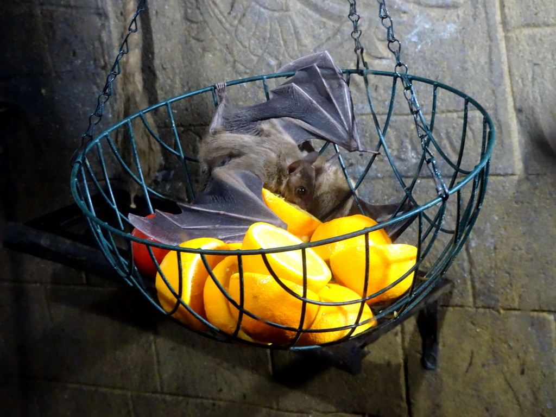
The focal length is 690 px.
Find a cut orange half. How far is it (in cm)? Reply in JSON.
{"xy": [187, 279], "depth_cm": 52.6}
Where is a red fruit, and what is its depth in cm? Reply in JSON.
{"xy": [144, 253], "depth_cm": 61.1}
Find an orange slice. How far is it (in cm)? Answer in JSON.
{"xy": [270, 307], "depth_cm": 48.5}
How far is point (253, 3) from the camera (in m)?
0.812
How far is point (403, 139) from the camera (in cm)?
77.2
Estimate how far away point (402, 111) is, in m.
0.770
